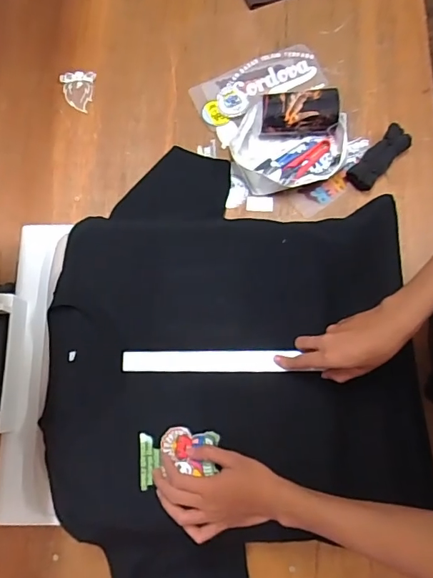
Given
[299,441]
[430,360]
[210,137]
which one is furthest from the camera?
[210,137]

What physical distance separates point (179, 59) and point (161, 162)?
8.84 inches

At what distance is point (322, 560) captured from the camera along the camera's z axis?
667 millimetres

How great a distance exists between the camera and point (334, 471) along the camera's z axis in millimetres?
735

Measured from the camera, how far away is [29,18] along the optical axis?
88.7 centimetres

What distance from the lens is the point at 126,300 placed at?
0.64 meters

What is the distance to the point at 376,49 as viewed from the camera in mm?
885

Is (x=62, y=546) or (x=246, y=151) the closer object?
(x=62, y=546)

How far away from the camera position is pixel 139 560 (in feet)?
2.13

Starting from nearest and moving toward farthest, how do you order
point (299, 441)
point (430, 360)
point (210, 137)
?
point (430, 360), point (299, 441), point (210, 137)

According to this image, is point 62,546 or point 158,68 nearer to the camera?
point 62,546

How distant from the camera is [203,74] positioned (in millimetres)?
868

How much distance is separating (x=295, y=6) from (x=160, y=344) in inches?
28.63

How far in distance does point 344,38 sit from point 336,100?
0.18 m

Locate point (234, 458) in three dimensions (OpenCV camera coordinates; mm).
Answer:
(22, 212, 581)

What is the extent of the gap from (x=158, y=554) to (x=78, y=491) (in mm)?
161

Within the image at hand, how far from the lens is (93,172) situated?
81.6cm

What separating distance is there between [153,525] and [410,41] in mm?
951

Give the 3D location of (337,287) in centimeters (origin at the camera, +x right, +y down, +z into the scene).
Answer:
(17.1, -0.3, 65.2)

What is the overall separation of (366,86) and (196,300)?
0.54 metres

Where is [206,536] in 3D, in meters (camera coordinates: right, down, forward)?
(-0.013, 0.302, 0.564)

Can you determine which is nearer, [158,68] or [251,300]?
[251,300]

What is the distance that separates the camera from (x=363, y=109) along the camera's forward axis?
0.85m
